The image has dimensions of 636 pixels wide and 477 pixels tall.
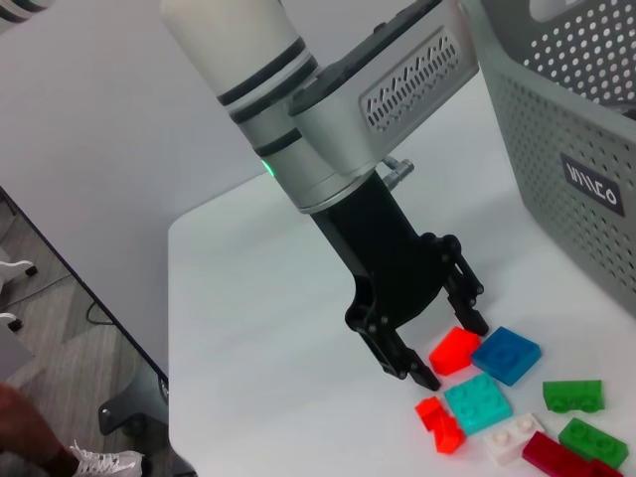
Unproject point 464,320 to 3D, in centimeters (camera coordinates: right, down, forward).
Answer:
(9.6, 5.4, 41.4)

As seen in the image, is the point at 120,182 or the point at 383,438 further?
the point at 120,182

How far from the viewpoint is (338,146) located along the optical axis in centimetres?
30.4

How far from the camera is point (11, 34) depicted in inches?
25.40

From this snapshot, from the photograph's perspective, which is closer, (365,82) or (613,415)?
(365,82)

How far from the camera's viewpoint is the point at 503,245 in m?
0.486

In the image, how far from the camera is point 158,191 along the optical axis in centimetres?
76.7

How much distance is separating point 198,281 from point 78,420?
1.328m

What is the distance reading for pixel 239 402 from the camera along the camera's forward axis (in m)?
0.472

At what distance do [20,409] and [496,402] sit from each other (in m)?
1.195

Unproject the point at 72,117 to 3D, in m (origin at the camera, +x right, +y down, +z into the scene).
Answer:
(-0.291, -0.143, 0.702)

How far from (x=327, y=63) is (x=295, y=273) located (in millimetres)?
297

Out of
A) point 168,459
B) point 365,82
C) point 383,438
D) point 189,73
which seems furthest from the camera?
point 168,459

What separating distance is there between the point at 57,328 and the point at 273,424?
200.9 centimetres

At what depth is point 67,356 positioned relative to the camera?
203.5 centimetres

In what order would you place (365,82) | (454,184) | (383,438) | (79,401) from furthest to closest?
1. (79,401)
2. (454,184)
3. (383,438)
4. (365,82)

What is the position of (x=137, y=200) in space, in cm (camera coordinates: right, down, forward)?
(-23.7, -5.2, 76.7)

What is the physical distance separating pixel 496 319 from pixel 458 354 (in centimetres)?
4.7

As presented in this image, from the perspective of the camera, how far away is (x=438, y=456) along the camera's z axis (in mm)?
367

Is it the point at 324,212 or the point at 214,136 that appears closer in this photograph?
the point at 324,212

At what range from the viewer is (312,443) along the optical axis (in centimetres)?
41.3

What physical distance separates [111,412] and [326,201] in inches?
54.20

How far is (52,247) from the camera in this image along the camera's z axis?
2.605ft
